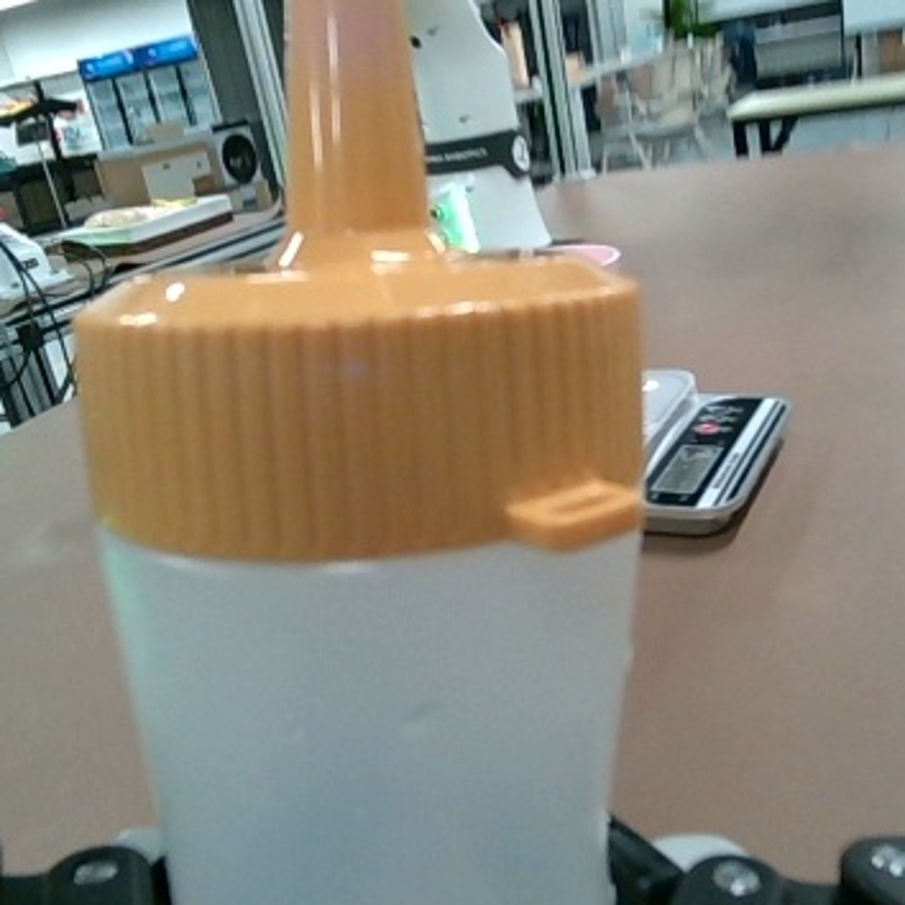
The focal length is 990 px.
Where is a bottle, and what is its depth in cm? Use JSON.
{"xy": [364, 448], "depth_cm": 7.4}
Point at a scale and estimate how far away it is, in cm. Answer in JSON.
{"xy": [711, 443], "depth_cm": 52.2}
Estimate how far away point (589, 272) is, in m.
0.084
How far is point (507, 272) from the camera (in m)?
0.081
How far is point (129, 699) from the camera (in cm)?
42.1
